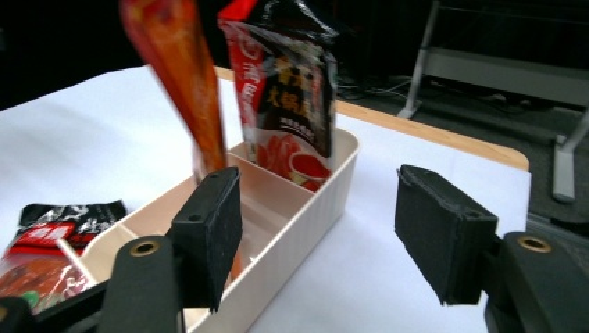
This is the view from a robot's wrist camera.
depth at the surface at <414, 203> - 3.5 inches
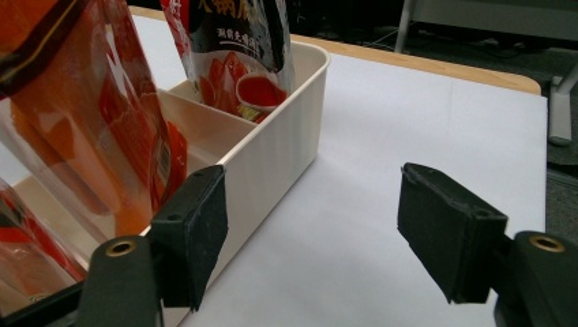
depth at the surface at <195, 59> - 8.9 inches
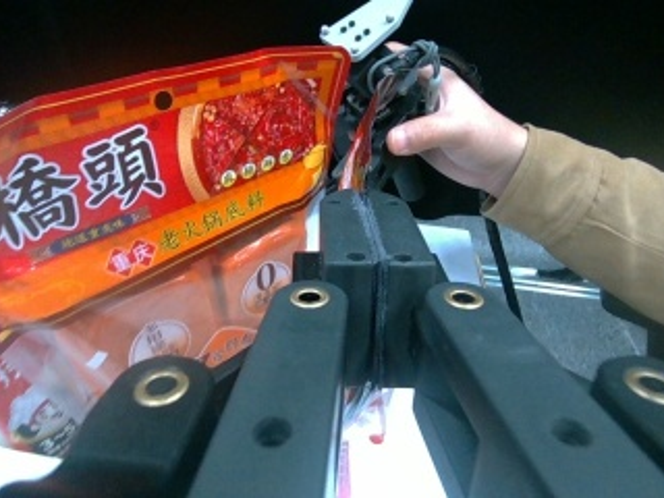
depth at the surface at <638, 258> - 14.2 inches
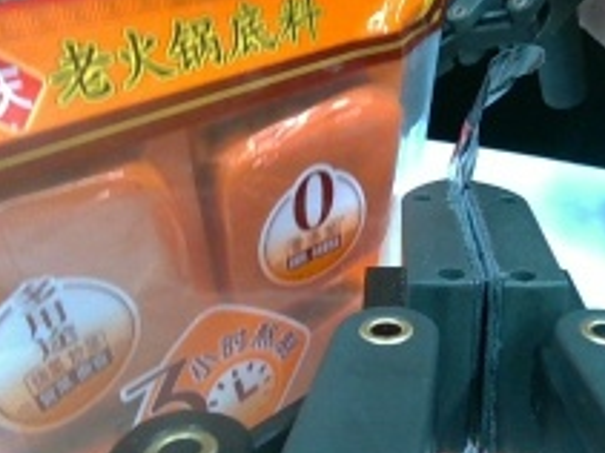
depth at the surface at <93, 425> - 6.2 inches
